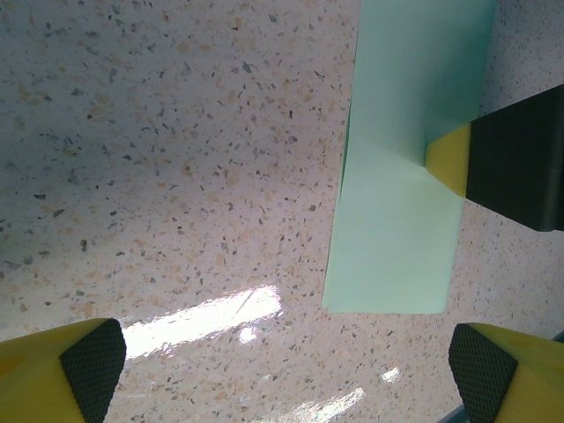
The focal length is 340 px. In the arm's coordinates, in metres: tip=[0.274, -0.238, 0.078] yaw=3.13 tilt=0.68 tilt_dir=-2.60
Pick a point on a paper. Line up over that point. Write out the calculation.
Paper: at (397, 211)
Spot straight below the gripper: (198, 272)
Error right in the picture: about 0.129 m
Error up in the picture: about 0.016 m
Picture right, in the arm's axes = (cos(yaw), sin(yaw)) = (cos(3.13), sin(3.13)) = (-1.000, 0.012)
Picture up, in the arm's axes = (-sin(yaw), cos(yaw)) = (-0.012, -1.000)
Move = error right * picture right + error up * picture up = 0.129 * (-1.000, 0.012) + 0.016 * (-0.012, -1.000) = (-0.129, -0.014) m
Target = tip + move = (0.274, -0.238) + (-0.129, -0.014) = (0.145, -0.252) m
Length of the move = sqrt((-0.129)^2 + (-0.014)^2) = 0.130 m
Already lined up (within 0.02 m)? 0.130 >= 0.02, so no
